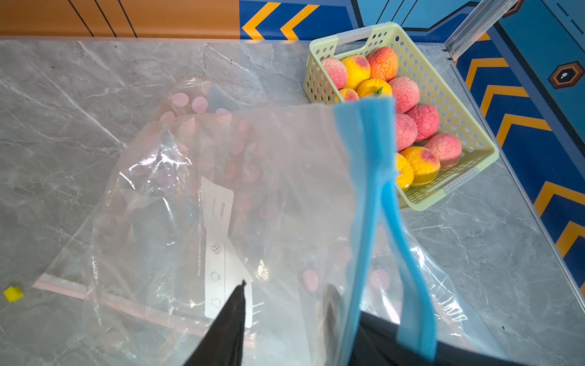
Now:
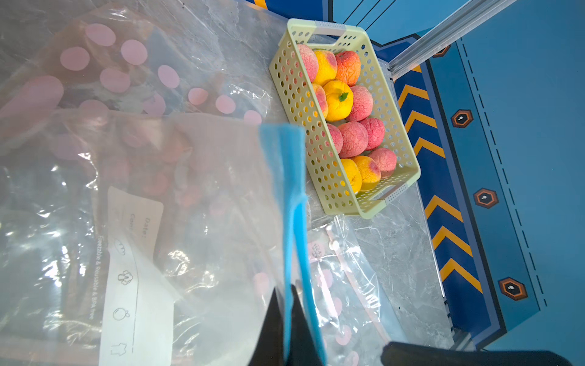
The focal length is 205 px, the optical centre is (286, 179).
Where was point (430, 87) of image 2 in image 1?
[507, 52]
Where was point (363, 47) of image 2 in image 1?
[397, 38]
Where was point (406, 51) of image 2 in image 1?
[464, 23]
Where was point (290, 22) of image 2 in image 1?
[312, 44]
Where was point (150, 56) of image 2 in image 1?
[210, 104]
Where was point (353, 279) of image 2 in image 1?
hidden
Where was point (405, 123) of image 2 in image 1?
[481, 101]
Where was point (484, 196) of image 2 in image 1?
out of view
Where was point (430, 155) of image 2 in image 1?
[528, 131]
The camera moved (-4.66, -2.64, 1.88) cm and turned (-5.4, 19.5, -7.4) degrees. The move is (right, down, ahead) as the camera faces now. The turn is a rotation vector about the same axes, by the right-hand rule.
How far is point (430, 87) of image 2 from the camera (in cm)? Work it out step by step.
In image 1: (507, 52)
Lens distortion: small, but non-square pixels can throw off triangulation
Estimated depth ≈ 59.4 cm
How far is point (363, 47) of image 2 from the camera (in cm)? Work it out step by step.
In image 1: (397, 38)
Lens distortion: small, but non-square pixels can throw off triangulation
Estimated depth ≈ 42.2 cm
